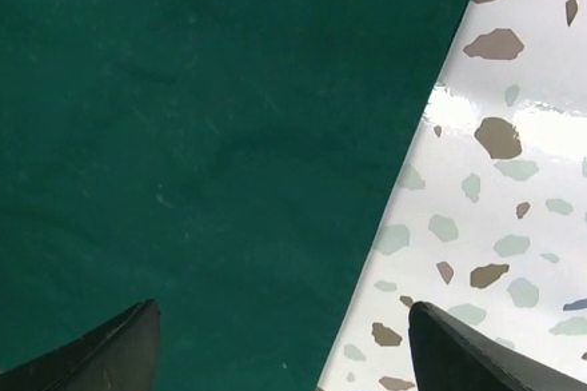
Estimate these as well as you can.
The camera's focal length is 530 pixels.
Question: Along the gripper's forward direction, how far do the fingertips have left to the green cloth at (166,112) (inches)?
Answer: 5.2 inches

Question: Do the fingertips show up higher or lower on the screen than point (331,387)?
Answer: higher

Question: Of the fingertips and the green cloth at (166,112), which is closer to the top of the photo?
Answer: the green cloth at (166,112)

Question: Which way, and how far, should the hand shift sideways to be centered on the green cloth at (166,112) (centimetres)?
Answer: left 5.8 centimetres

